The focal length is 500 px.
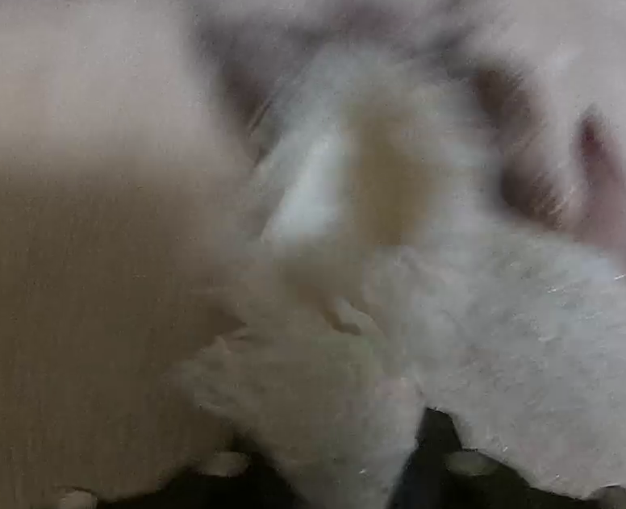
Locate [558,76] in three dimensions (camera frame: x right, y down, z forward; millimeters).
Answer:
(106, -77, 187)

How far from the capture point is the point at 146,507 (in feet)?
0.228

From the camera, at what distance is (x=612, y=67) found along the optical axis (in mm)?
206

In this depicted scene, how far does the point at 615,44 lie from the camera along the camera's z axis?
214 millimetres

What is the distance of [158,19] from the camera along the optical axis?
0.139 m

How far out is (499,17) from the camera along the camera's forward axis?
0.600 feet

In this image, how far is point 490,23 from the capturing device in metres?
0.180

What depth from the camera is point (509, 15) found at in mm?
186

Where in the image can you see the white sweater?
[539, 337]

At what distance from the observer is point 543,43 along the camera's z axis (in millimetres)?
189
